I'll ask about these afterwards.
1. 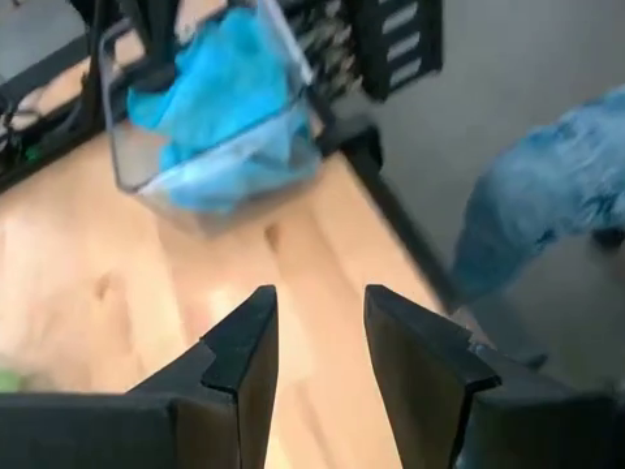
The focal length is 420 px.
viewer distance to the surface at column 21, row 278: 0.428 meters
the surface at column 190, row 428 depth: 0.041 meters
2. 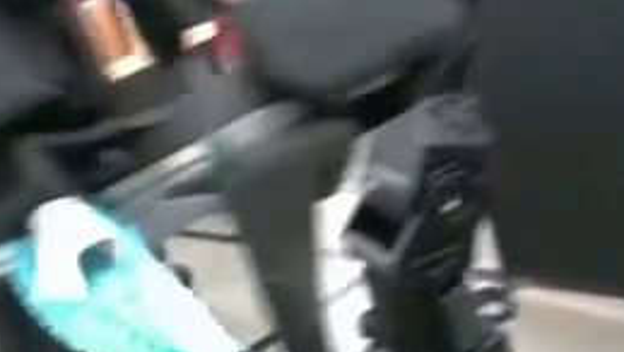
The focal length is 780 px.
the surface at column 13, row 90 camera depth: 0.143 meters
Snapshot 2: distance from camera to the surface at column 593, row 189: 1.959 meters
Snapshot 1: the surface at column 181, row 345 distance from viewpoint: 0.338 meters
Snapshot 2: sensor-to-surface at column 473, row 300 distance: 0.516 meters
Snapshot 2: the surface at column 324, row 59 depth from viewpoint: 0.156 meters
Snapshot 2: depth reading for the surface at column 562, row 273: 2.125 meters
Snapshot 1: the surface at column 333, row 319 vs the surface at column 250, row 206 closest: The surface at column 333, row 319
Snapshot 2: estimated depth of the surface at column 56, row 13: 0.157 meters
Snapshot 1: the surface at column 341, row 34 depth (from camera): 0.529 meters
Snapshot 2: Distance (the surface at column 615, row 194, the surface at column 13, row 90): 1.924 meters
